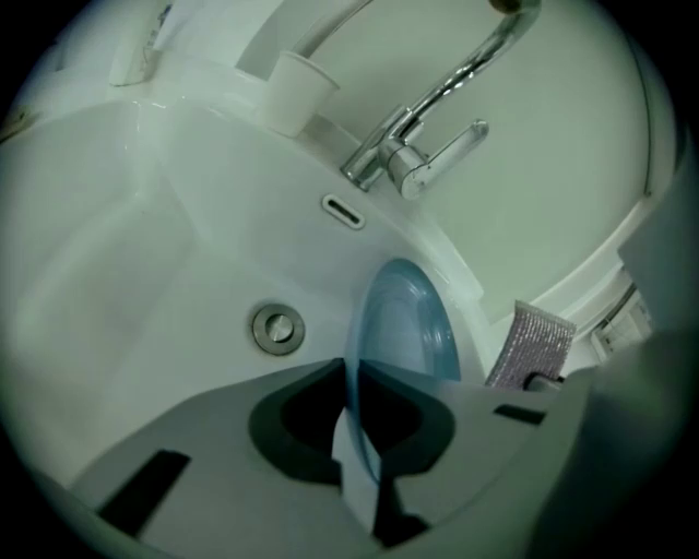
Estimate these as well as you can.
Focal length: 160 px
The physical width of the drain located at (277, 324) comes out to 6.1 centimetres.
